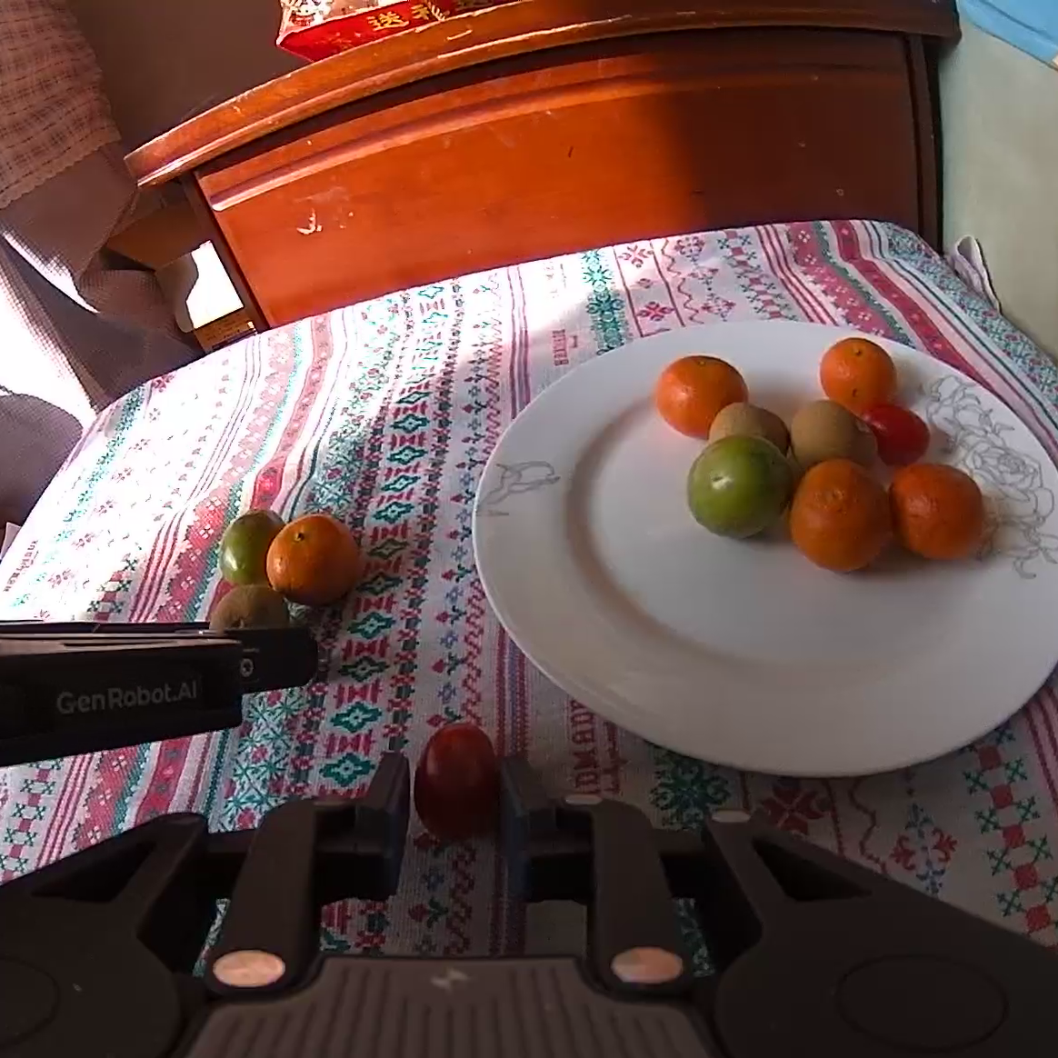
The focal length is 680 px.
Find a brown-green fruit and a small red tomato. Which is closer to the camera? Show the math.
Brown-green fruit: at (252, 604), depth ≈ 21.9 cm
Small red tomato: at (458, 789), depth ≈ 13.2 cm
Depths: 13.2 < 21.9
Closer: small red tomato
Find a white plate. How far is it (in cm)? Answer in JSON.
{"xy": [736, 653], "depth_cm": 16.9}
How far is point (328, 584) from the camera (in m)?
0.23
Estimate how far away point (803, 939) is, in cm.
5.6
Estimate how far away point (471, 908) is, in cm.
15.2
